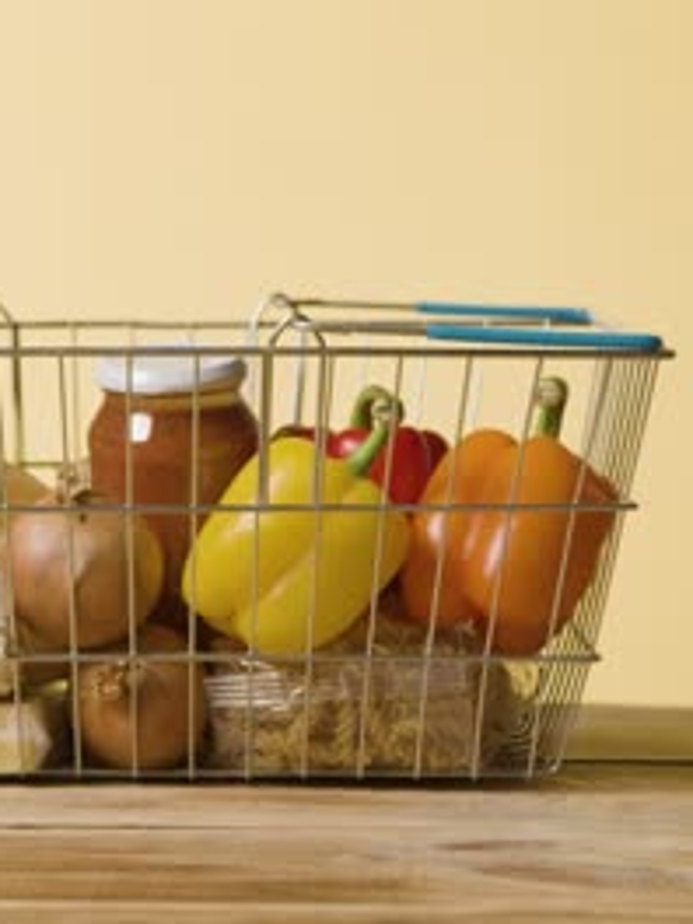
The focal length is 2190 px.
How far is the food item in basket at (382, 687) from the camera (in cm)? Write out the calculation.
Edges: (208, 695), (518, 699)
Real size ≈ 13.9 cm
Size in pixels = √((518 − 208)² + (699 − 695)²) = 310 px
Distance = focal length × real size ÷ size in pixels = 2190 × 13.9 ÷ 310 = 98.2 cm
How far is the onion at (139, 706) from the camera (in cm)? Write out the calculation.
Edges: (148, 625), (146, 771)
Real size ≈ 6.6 cm
Size in pixels = √((148 − 146)² + (771 − 625)²) = 146 px
Distance = focal length × real size ÷ size in pixels = 2190 × 6.6 ÷ 146 = 99.0 cm
